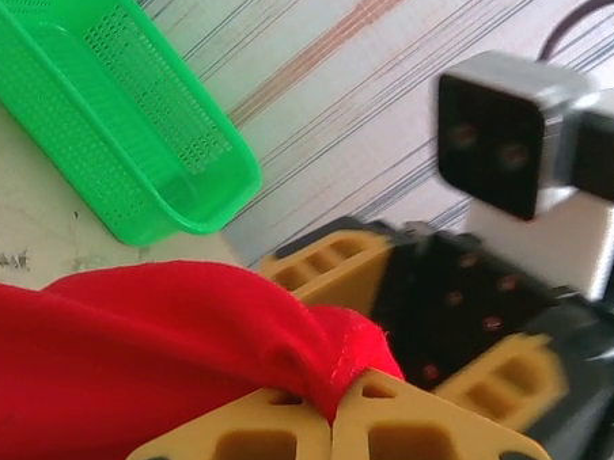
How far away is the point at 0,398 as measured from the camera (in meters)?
0.112

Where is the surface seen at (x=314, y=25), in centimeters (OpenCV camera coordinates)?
(1.1, -28.8, 72.6)

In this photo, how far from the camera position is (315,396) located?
0.250 ft

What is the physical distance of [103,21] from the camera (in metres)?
0.712

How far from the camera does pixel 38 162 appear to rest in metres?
0.555

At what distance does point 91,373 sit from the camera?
10.7 cm

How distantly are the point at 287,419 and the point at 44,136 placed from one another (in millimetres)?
557

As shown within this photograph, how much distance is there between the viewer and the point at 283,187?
0.805 metres

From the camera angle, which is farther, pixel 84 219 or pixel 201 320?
pixel 84 219

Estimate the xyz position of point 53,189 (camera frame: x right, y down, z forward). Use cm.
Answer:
(-26.2, -4.3, 55.3)

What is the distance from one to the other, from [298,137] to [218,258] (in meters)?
0.211

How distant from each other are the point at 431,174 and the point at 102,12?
19.84 inches

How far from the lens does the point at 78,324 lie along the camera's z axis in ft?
0.342

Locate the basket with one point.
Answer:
(87, 106)

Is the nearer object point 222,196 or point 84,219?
point 84,219

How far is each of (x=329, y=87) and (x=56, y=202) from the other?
0.392m

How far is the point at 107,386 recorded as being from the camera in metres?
0.106

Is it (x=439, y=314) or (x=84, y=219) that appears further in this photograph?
(x=84, y=219)

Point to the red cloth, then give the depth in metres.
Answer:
(74, 365), 0.108 metres
